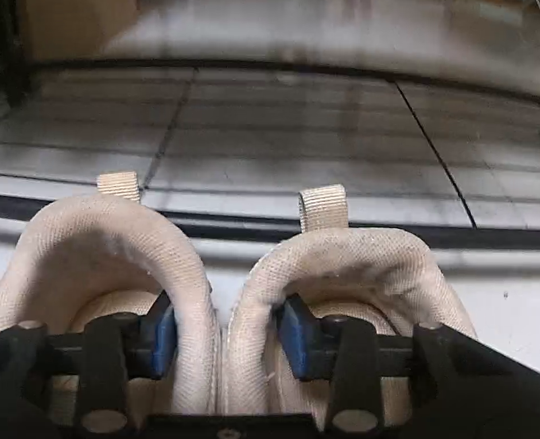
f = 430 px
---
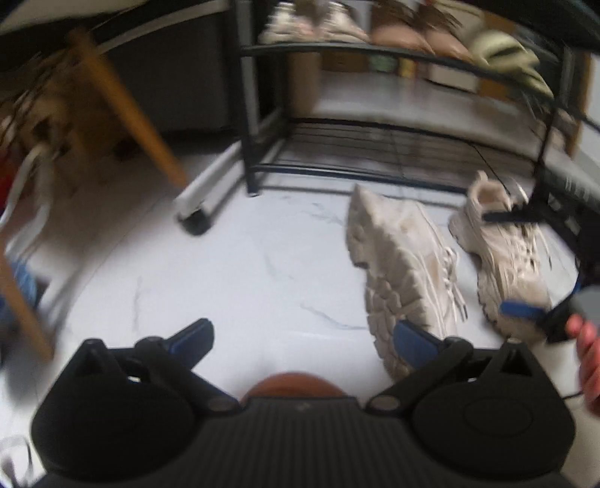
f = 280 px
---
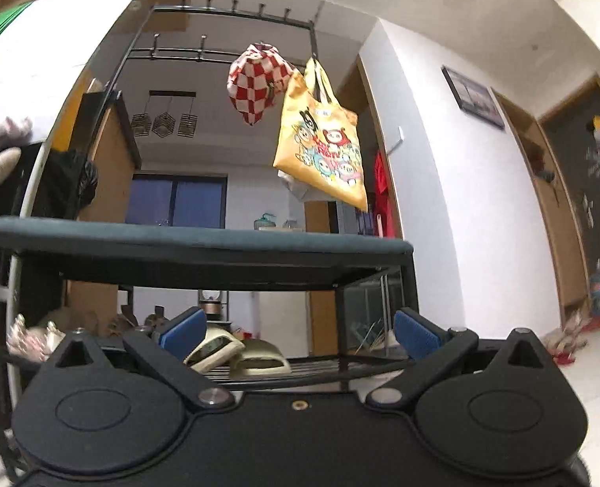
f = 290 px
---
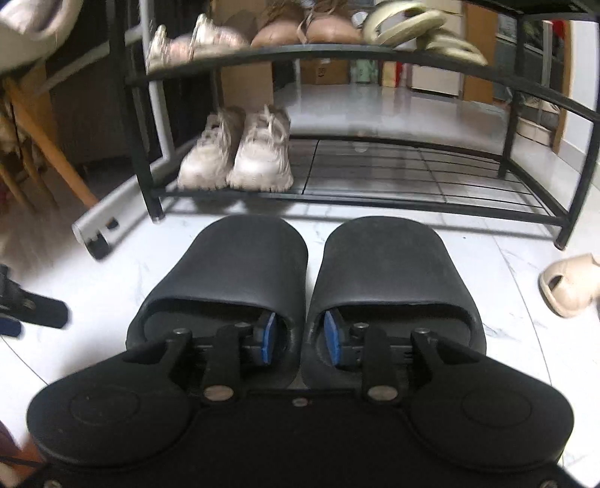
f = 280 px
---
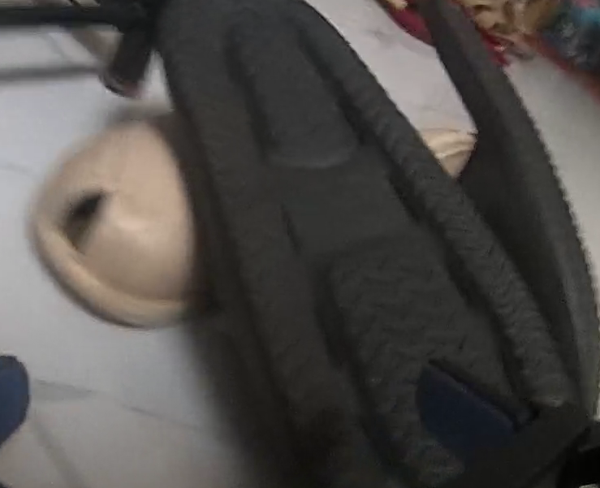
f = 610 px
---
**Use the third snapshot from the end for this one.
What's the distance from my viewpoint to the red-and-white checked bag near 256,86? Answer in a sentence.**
It's roughly 74 cm from the lens.

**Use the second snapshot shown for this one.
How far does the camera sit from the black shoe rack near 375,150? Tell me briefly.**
Roughly 62 cm.

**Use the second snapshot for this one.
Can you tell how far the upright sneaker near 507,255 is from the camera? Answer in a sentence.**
The camera is 26 cm from the upright sneaker near 507,255.

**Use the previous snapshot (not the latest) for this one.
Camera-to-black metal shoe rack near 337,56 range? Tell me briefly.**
27 cm from the camera.

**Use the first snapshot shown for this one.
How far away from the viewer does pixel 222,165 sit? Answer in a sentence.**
The camera is 36 cm from pixel 222,165.

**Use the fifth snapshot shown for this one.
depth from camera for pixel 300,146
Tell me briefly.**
About 22 cm.

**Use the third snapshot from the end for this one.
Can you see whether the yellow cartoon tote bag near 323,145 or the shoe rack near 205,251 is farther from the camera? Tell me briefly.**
The yellow cartoon tote bag.

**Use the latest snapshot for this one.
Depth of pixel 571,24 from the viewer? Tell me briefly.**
About 231 cm from the camera.

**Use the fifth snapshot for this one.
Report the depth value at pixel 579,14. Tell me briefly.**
228 cm.

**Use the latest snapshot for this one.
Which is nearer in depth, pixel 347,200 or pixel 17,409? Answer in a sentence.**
Pixel 17,409 is the nearer one.

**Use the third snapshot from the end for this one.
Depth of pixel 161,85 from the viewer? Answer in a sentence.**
The depth is 222 cm.

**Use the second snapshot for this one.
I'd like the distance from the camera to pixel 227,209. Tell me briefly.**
Close to 45 cm.

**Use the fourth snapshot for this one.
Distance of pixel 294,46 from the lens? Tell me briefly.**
26 cm, roughly.

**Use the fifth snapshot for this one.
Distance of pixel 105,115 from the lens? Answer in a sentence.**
That's 32 cm.

